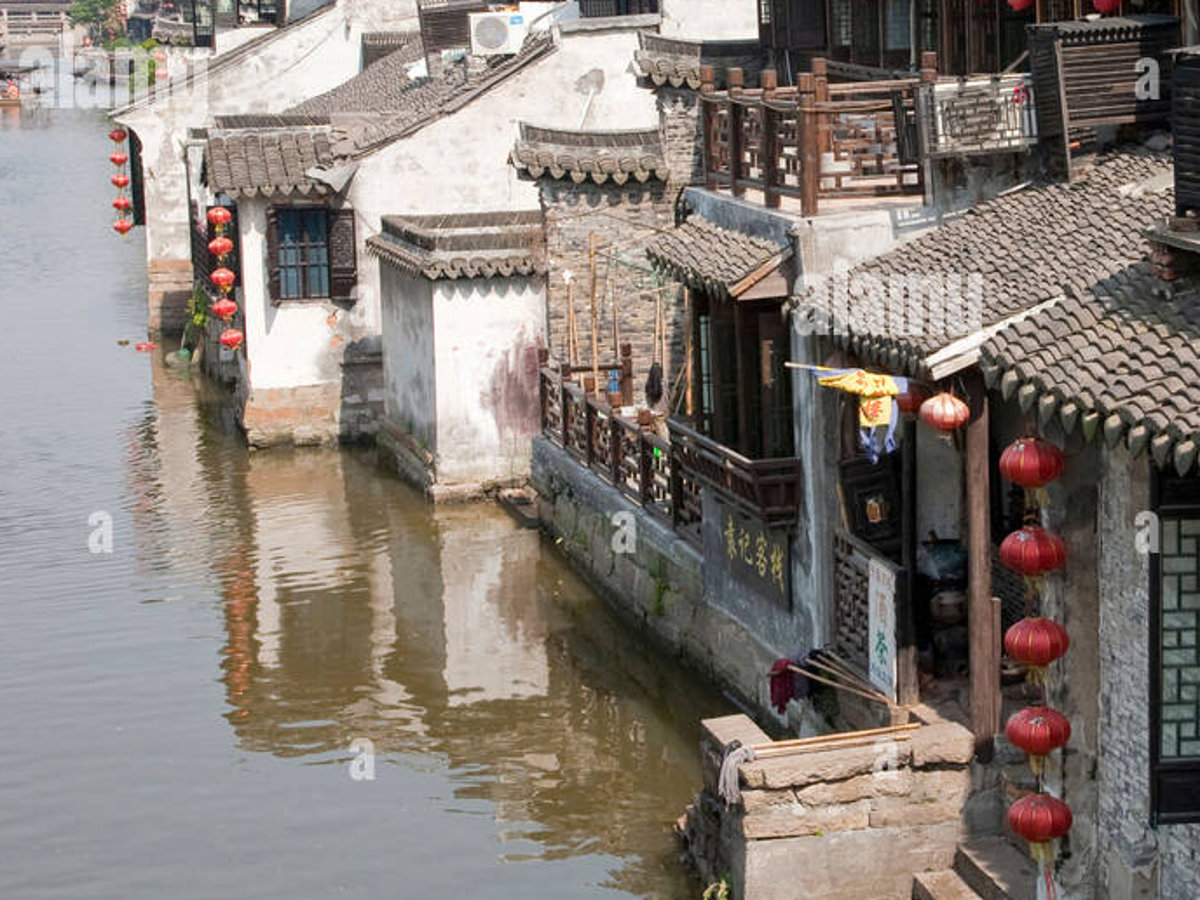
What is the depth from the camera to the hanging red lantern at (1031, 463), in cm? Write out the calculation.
Edge pixels: (998, 463), (1064, 463)
True size across the view ≈ 33.7 cm
Size in pixels = 1064 − 998 = 66 px
Focal length ≈ 2450 px
Distance = focal length × true size / size in pixels = 2450 × 33.7 / 66 = 1251.0 cm
